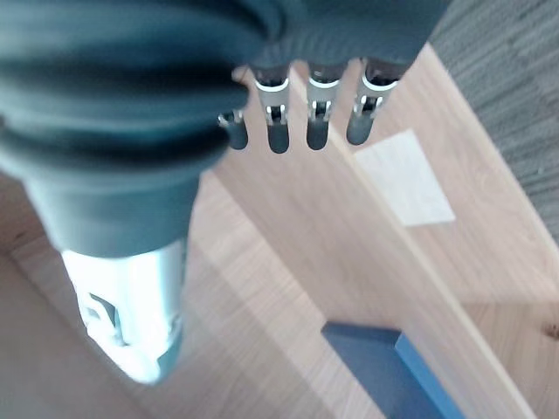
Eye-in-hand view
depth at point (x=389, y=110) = 494 mm
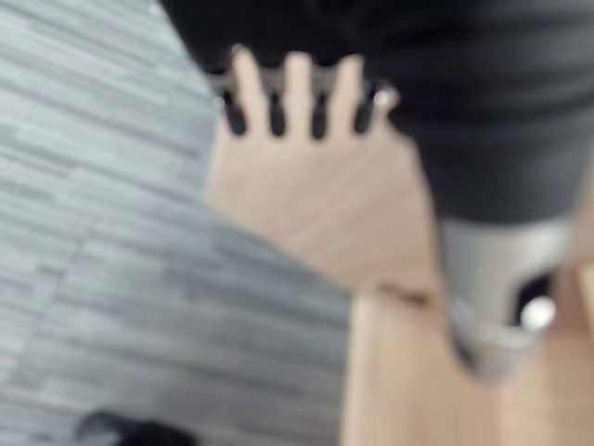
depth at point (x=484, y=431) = 441 mm
